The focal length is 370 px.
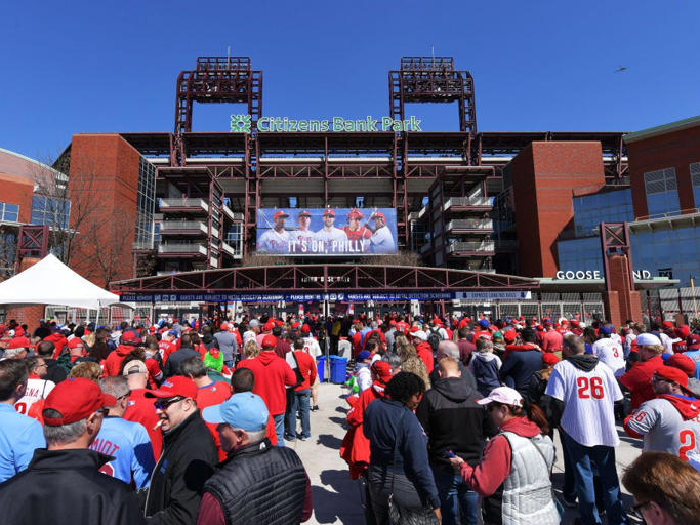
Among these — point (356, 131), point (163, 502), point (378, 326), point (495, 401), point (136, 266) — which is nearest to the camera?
point (163, 502)

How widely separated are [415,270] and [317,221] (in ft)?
104

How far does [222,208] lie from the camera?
181ft

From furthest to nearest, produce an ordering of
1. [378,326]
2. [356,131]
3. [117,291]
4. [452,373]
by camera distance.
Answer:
[356,131], [117,291], [378,326], [452,373]

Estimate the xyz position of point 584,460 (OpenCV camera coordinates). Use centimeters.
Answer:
(260, 220, 420)

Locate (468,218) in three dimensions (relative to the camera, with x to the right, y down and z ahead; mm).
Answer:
(16197, -5957, 51460)

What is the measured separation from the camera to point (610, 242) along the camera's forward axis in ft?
70.4

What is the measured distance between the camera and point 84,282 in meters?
12.8

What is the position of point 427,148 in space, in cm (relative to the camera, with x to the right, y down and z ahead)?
(1288, -1896, 6237)

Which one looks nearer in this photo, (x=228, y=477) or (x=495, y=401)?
(x=228, y=477)

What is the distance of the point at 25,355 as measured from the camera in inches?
219

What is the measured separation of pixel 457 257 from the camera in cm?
4917

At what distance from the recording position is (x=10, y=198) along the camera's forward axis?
45552 millimetres

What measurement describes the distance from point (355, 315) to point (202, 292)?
9095 millimetres

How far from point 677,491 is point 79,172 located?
55.0m

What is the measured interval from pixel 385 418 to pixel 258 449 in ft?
4.22

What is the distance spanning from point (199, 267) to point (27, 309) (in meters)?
32.3

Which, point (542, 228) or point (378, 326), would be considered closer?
point (378, 326)

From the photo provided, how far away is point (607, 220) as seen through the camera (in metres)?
44.8

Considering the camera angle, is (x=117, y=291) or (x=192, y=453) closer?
(x=192, y=453)

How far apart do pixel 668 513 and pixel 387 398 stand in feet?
6.41

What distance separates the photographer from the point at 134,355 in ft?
18.4

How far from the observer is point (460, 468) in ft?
10.1
